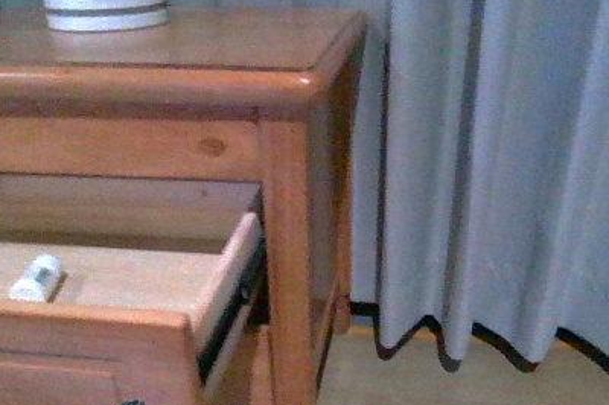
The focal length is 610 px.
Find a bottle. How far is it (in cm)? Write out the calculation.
Pixel: (37, 277)
Opposite edges: (24, 270), (54, 294)
Size in pixels = sqrt((54 - 24)**2 + (294 - 270)**2) = 38 px
Physical size ~ 3.1 cm
Distance from the camera = focal length * physical size / size in pixels = 610 * 3.1 / 38 = 49.8 cm
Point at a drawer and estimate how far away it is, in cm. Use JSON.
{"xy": [37, 355], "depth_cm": 37.7}
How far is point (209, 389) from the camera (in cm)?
40.8
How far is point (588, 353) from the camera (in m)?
0.99
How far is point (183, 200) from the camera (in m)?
0.60
